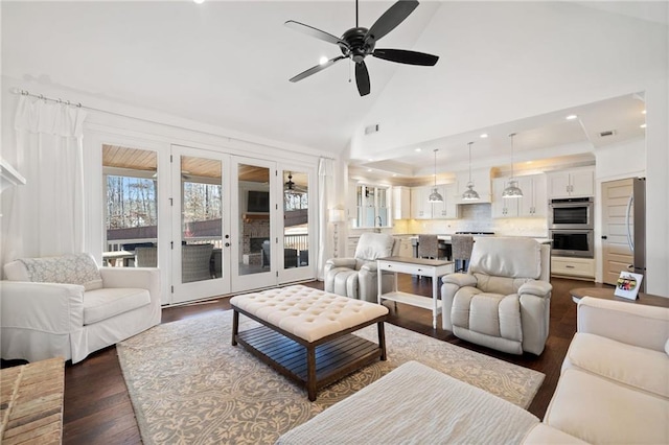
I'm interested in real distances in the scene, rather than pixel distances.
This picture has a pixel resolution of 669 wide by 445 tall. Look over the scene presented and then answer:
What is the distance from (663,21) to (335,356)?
4297 mm

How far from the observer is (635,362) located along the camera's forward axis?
1.42 meters

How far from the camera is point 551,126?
4.80 m

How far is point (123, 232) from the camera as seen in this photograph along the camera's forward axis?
386cm

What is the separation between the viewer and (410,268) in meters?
3.53

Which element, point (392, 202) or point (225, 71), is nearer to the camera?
point (225, 71)

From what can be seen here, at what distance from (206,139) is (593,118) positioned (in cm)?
540

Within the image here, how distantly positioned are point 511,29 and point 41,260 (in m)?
5.86

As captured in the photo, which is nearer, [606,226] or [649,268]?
[649,268]

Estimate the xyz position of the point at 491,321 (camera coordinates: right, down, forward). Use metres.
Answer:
(1.43, 0.90, 2.63)

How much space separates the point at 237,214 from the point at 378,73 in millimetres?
3294

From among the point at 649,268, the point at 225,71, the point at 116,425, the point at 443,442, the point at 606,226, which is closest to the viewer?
the point at 443,442

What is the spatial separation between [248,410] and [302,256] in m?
3.97

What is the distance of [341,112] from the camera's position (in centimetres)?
521

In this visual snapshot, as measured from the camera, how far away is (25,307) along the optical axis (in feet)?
7.97

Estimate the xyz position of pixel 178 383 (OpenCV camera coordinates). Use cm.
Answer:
(-117, 121, 218)

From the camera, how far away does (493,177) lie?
7223 mm

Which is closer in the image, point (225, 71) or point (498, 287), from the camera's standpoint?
point (498, 287)

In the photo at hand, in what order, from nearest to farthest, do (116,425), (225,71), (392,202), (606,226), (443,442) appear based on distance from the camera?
(443,442), (116,425), (225,71), (606,226), (392,202)

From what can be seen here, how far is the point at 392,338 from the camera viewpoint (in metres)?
2.97

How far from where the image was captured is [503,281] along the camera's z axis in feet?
9.92

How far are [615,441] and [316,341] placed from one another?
1.47 m

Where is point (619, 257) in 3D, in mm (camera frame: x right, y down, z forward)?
(4981, 612, 5066)
